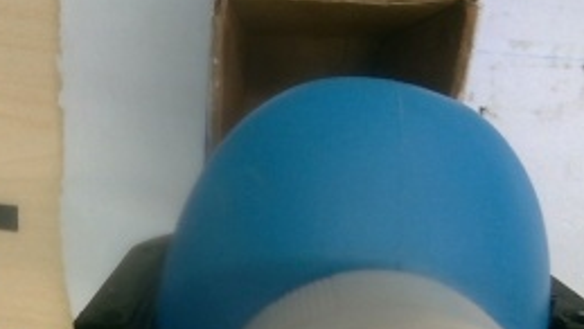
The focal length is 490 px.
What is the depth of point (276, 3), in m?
0.201
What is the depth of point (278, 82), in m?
0.348
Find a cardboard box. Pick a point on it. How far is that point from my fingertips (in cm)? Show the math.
Where the fingertips would meet: pixel (310, 267), depth ~ 11.4 cm
Cardboard box: pixel (406, 34), depth ~ 27.0 cm
Ahead = object depth - fingertip depth = 27.0 - 11.4 = 15.6 cm
Right of the fingertips ~ 6.7 cm
Down from the fingertips ~ -11.8 cm
Total distance = sqrt(ahead**2 + right**2 + down**2) = sqrt(15.6**2 + 6.7**2 + (-11.8)**2) = 20.7 cm
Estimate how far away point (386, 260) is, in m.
0.069
